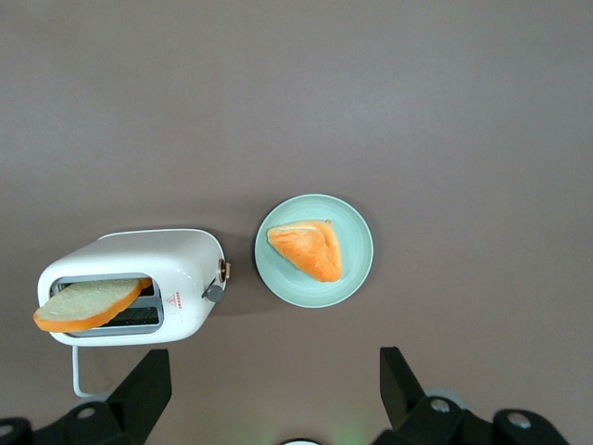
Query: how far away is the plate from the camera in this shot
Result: approximately 0.618 m
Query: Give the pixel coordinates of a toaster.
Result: (x=190, y=269)
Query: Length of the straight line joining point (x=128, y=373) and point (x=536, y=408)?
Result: approximately 0.793 m
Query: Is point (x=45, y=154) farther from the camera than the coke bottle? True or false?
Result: no coke bottle in view
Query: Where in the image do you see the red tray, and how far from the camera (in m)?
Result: red tray not visible
